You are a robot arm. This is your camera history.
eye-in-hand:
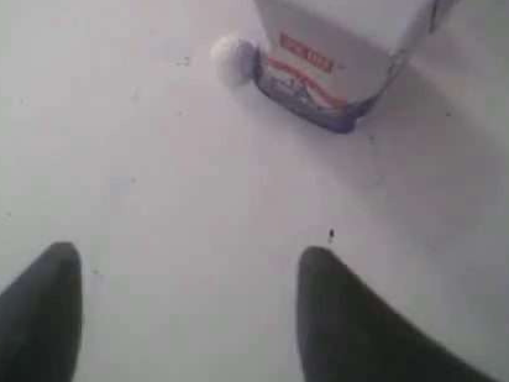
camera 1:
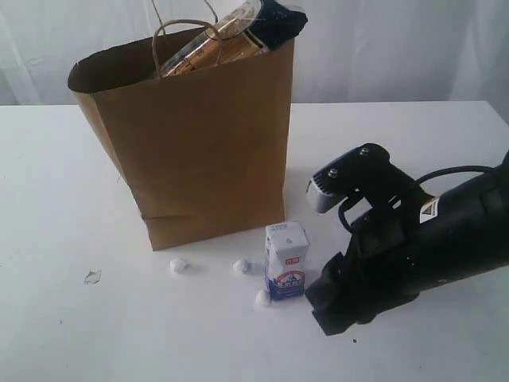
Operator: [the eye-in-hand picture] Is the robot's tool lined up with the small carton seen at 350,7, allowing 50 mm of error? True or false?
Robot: False
